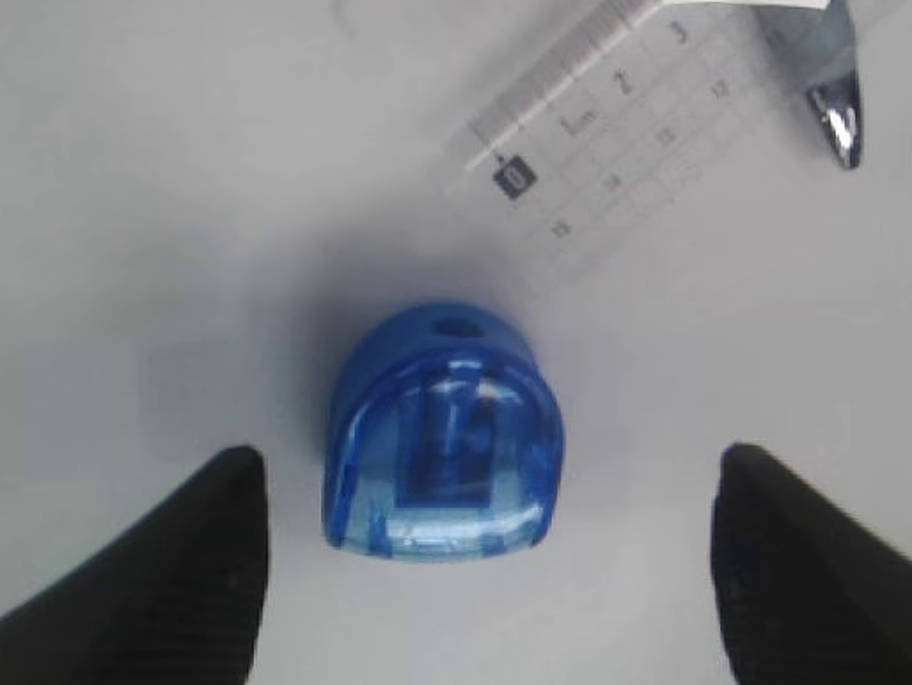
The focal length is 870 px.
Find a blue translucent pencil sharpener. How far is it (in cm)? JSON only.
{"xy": [446, 423], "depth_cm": 12.8}
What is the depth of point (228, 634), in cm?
10.3
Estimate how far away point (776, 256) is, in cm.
14.6
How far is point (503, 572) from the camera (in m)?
0.159
